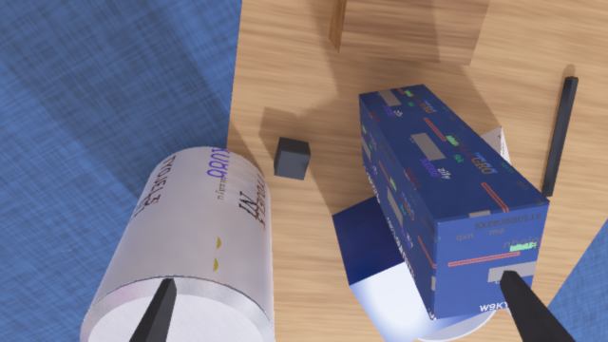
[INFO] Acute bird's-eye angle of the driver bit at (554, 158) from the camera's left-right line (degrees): 83°
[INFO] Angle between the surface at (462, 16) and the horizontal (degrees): 0°
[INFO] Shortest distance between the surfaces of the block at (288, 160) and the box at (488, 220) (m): 0.031m
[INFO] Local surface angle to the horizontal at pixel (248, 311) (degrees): 44°
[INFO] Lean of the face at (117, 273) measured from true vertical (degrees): 1°
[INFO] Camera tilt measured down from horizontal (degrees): 59°
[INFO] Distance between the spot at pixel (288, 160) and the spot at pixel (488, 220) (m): 0.119m
